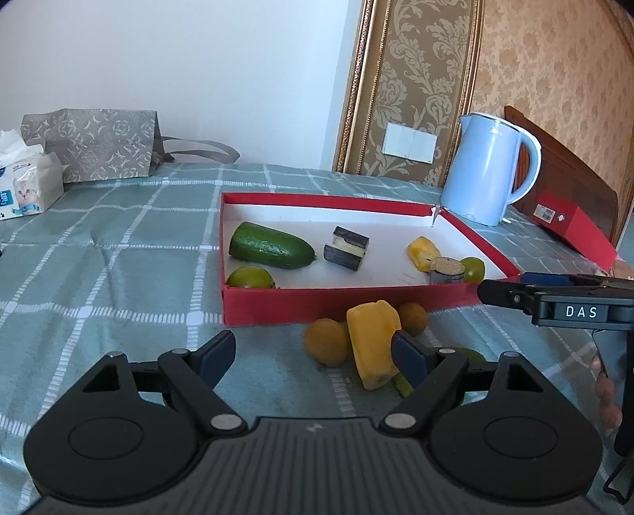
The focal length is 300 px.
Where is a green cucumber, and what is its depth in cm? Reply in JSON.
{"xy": [256, 244], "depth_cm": 25.1}
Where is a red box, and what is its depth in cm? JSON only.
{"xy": [300, 299], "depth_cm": 19.8}
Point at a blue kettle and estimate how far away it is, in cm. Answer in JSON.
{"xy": [476, 192], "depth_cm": 53.9}
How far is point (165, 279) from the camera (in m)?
0.23
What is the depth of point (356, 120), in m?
0.68
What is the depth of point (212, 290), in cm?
22.8
